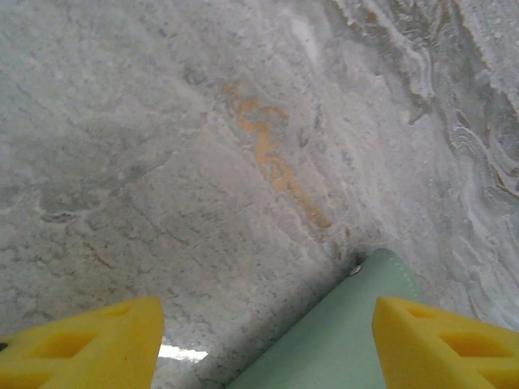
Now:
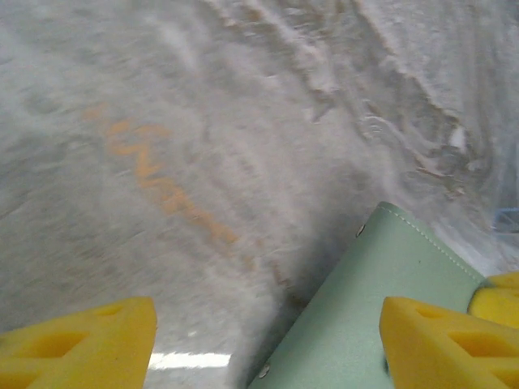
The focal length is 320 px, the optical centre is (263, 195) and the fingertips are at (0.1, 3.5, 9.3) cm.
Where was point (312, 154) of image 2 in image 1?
[404, 155]
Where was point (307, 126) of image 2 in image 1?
[403, 128]
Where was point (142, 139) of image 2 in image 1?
[265, 119]
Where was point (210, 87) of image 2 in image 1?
[326, 79]
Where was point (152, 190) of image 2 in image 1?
[267, 166]
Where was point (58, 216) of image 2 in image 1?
[190, 178]
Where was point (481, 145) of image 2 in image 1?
out of view
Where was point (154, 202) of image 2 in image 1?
[267, 178]
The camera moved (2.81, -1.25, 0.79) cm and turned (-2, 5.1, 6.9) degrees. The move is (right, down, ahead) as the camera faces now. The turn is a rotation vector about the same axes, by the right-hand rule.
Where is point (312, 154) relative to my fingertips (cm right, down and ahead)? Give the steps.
In image 1: (404, 155)
Lens distortion: small
Corrected for the turn = (404, 155) rotated by (2, -5.1, -6.9) degrees = (366, 131)
Shift in x = 366 - 312 = 54 px
Pixels from centre = 366 - 263 = 103 px
Depth = (focal length * move right - pixels from centre * move ahead) / shift = (320 * 2.81 - 103 * 0.79) / 54 = (899.2 - 81.37) / 54 = 817.83 / 54 = 15.1 cm
Right of the camera = (x - centre x) * depth / focal length = (312 - 263) * 15.1 / 320 = 2.3 cm
Down from the camera = (y - centre y) * depth / focal length = (154 - 195) * 15.1 / 320 = -1.9 cm
Offset = (right, down, depth) - fingertips = (2.3, -1.9, 15.1) - (0.1, 3.5, 9.3) = (2.2, -5.4, 5.8) cm
Would the fingertips close on that exact spot? no
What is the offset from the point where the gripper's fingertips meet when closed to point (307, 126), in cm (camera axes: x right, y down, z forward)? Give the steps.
In image 1: (403, 128)
Lens distortion: small
Corrected for the turn = (403, 128) rotated by (2, -5.1, -6.9) degrees = (362, 104)
Shift in x = 362 - 307 = 55 px
Pixels from centre = 362 - 263 = 99 px
Depth = (focal length * move right - pixels from centre * move ahead) / shift = (320 * 2.81 - 99 * 0.79) / 55 = (899.2 - 78.21) / 55 = 820.99 / 55 = 14.9 cm
Right of the camera = (x - centre x) * depth / focal length = (307 - 263) * 14.9 / 320 = 2.0 cm
Down from the camera = (y - centre y) * depth / focal length = (126 - 195) * 14.9 / 320 = -3.2 cm
Offset = (right, down, depth) - fingertips = (2.0, -3.2, 14.9) - (0.1, 3.5, 9.3) = (1.9, -6.7, 5.6) cm
Would the fingertips close on that exact spot? no
